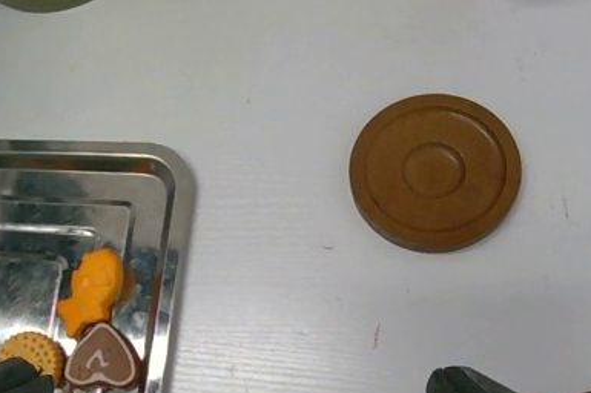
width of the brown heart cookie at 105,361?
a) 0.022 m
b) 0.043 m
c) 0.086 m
b
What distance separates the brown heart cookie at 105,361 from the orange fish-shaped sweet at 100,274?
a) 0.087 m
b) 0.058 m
b
